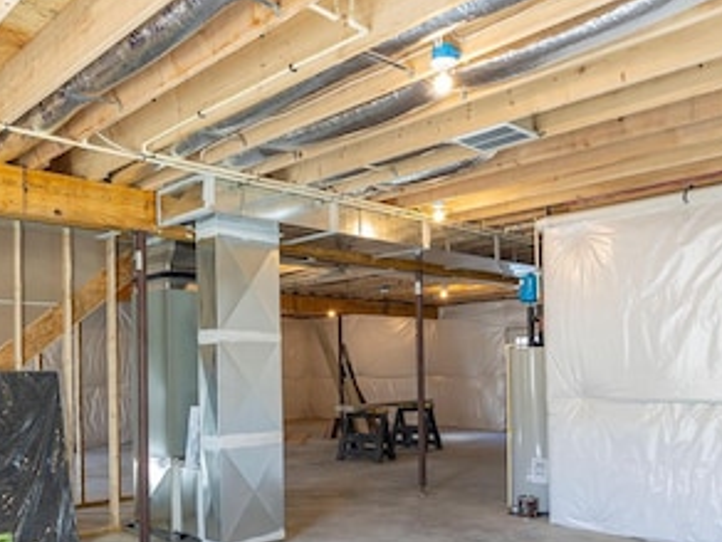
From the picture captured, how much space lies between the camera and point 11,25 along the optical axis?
120 inches

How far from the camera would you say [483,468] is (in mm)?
8243

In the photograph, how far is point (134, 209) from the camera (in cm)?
482

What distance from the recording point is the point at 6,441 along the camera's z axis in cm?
421

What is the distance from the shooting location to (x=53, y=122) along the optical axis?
358 cm

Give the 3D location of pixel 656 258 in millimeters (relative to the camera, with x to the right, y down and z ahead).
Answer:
(2017, -40, 5169)

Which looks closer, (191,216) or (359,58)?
(359,58)

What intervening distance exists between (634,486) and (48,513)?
413 centimetres

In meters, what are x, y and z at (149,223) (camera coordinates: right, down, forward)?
(-1.53, -0.32, 4.90)

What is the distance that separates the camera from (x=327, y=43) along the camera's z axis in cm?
307

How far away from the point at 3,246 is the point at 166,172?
125 centimetres

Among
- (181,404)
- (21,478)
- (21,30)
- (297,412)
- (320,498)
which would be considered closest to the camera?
(21,30)

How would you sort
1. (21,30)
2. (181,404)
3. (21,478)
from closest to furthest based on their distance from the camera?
(21,30)
(21,478)
(181,404)

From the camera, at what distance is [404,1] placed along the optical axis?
2804mm

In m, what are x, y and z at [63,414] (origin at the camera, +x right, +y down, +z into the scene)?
(-2.14, 1.02, 4.63)

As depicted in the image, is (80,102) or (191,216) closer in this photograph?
(80,102)

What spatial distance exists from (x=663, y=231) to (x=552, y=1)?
8.93 ft

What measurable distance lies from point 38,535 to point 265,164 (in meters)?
2.87

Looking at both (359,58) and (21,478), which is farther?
(21,478)

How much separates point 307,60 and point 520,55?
884 mm

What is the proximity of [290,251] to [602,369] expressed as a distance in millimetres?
2816

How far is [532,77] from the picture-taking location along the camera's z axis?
3543 millimetres

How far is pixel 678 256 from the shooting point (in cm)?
508
